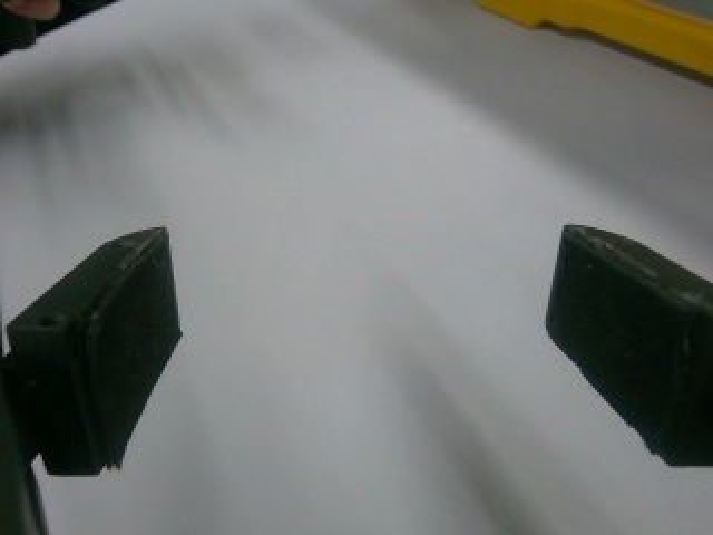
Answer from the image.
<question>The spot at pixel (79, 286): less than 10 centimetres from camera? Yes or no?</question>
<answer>yes</answer>
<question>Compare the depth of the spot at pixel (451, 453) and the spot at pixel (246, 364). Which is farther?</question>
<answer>the spot at pixel (246, 364)</answer>
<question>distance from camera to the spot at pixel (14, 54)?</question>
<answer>~45.2 centimetres</answer>
